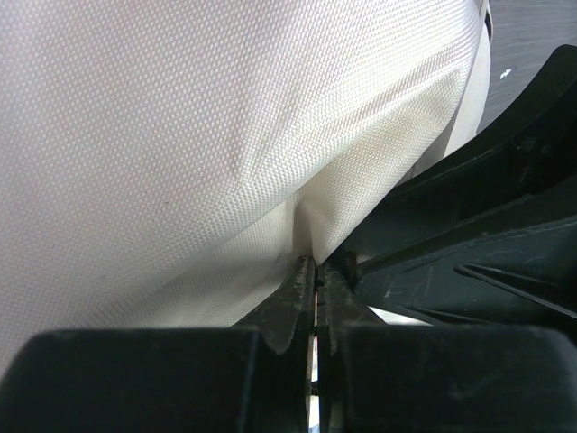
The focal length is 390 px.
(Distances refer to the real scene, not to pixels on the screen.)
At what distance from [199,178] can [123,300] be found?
0.043m

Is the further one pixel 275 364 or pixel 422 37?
pixel 422 37

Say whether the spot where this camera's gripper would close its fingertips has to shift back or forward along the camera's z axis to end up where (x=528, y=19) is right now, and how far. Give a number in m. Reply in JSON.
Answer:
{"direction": "forward", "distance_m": 0.282}

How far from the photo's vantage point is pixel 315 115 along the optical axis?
11.0 centimetres

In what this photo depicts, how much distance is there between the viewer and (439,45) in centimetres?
11.8

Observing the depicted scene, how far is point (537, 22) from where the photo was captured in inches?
17.59

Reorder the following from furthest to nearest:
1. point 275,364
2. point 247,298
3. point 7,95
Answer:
point 247,298 > point 7,95 > point 275,364

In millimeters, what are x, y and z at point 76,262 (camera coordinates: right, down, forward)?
(-54, 12, 103)

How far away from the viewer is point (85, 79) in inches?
3.84

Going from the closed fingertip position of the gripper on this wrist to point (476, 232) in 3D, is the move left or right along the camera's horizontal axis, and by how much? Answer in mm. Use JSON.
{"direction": "right", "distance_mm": 48}

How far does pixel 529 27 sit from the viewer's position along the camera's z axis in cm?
43.6

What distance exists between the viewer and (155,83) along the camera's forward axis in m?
0.098

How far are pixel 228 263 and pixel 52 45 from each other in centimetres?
7.6

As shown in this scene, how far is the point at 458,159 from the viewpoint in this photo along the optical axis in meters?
0.148

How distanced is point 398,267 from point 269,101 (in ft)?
0.211

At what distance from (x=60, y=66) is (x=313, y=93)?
0.203 feet

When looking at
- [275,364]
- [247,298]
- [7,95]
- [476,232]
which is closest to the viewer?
[275,364]

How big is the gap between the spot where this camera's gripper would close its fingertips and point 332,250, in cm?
1.4

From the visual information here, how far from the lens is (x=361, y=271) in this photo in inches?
5.06

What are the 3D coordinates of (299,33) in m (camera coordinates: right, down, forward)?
(0.003, -0.047, 0.101)

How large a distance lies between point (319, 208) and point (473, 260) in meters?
0.053

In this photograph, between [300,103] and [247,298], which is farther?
[247,298]

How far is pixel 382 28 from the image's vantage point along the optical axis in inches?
4.25

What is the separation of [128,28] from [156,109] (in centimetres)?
2.0

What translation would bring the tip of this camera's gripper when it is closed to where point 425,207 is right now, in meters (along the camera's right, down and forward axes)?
(0.044, -0.022, 0.001)

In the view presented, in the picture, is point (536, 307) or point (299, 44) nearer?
point (299, 44)

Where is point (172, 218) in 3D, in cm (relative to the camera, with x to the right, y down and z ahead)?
(-3.1, 0.1, 10.7)
